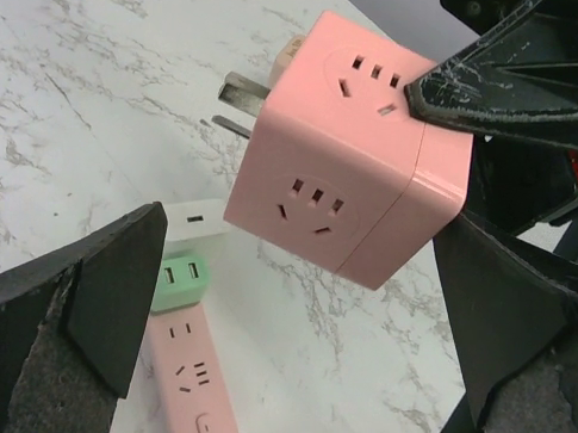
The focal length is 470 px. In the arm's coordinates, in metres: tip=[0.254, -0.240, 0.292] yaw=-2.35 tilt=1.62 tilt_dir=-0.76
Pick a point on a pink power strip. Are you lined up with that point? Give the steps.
Pink power strip: at (188, 371)
Going straight down, the gripper lands at: (297, 213)
Error right in the image ≈ -0.001 m
Error up in the image ≈ 0.028 m (as if seen from straight overhead; perspective puts the point's pixel below the landing spot)
Image right, in the arm's axes = (cos(yaw), sin(yaw)) = (cos(-2.35), sin(-2.35)) = (-0.703, -0.711)
Image up, in the arm's axes = (-sin(yaw), cos(yaw)) = (0.711, -0.703)
Move = error right × image right + error up × image up = -0.001 × (-0.703, -0.711) + 0.028 × (0.711, -0.703) = (0.021, -0.019) m
Goal = tip + move = (0.254, -0.240) + (0.021, -0.019) = (0.275, -0.259) m
Length of the move = √(0.021² + (-0.019)²) = 0.028 m
Lined up (within 0.02 m)? 0.028 ≥ 0.02, so no
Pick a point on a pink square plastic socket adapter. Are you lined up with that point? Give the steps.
Pink square plastic socket adapter: at (347, 183)
Going straight down, the gripper lands at: (297, 213)
Error right in the image ≈ 0.005 m
Error up in the image ≈ -0.008 m (as if seen from straight overhead; perspective puts the point's pixel above the landing spot)
Image right, in the arm's axes = (cos(yaw), sin(yaw)) = (cos(-2.35), sin(-2.35)) = (-0.703, -0.711)
Image up, in the arm's axes = (-sin(yaw), cos(yaw)) = (0.711, -0.703)
Move = error right × image right + error up × image up = 0.005 × (-0.703, -0.711) + (-0.008) × (0.711, -0.703) = (-0.009, 0.002) m
Goal = tip + move = (0.254, -0.240) + (-0.009, 0.002) = (0.245, -0.238) m
Length of the move = √((-0.009)² + 0.002²) = 0.009 m
Lined up (within 0.02 m)? 0.009 < 0.02, so yes
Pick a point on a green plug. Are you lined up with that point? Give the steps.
Green plug: at (182, 276)
Going straight down, the gripper lands at: (297, 213)
Error right in the image ≈ -0.021 m
Error up in the image ≈ 0.077 m (as if seen from straight overhead; perspective puts the point's pixel below the landing spot)
Image right, in the arm's axes = (cos(yaw), sin(yaw)) = (cos(-2.35), sin(-2.35)) = (-0.703, -0.711)
Image up, in the arm's axes = (-sin(yaw), cos(yaw)) = (0.711, -0.703)
Move = error right × image right + error up × image up = -0.021 × (-0.703, -0.711) + 0.077 × (0.711, -0.703) = (0.070, -0.039) m
Goal = tip + move = (0.254, -0.240) + (0.070, -0.039) = (0.324, -0.279) m
Length of the move = √(0.070² + (-0.039)²) = 0.080 m
Lined up (within 0.02 m)? 0.080 ≥ 0.02, so no
